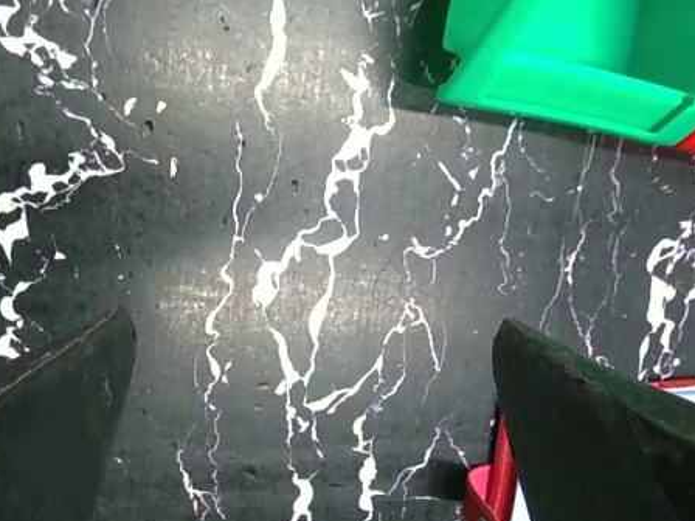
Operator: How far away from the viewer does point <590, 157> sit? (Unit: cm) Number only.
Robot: 30.6
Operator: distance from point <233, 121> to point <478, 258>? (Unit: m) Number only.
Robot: 0.133
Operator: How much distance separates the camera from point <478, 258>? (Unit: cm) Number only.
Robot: 29.6
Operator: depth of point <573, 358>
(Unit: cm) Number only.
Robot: 11.3
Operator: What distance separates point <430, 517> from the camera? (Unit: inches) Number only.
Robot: 12.6
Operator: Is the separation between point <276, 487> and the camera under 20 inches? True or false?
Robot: true
